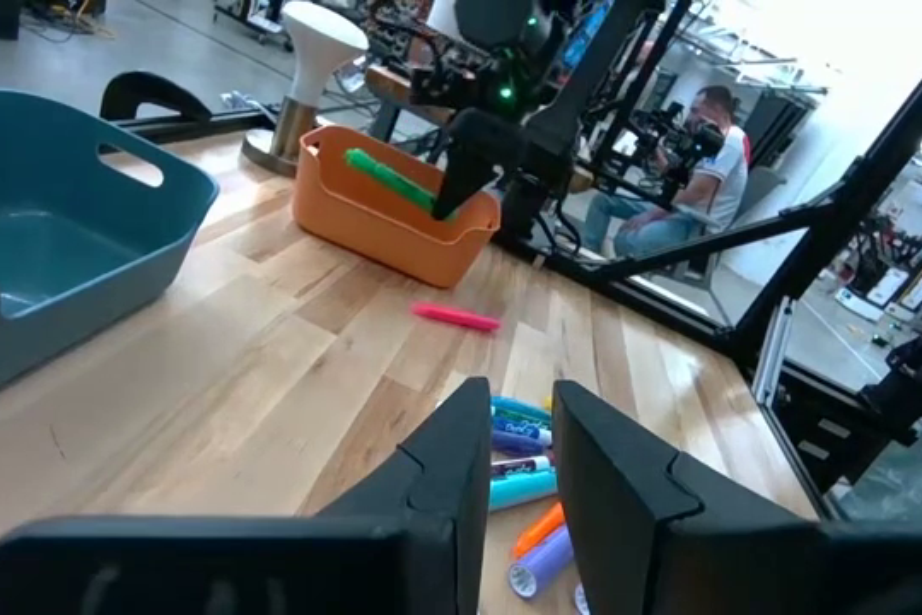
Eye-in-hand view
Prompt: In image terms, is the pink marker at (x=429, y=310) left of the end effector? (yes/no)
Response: Yes.

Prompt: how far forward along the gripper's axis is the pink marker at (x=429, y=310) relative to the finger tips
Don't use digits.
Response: Thirty-seven centimetres.

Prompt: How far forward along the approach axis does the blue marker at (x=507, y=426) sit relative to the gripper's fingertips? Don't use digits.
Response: Twenty-five centimetres.

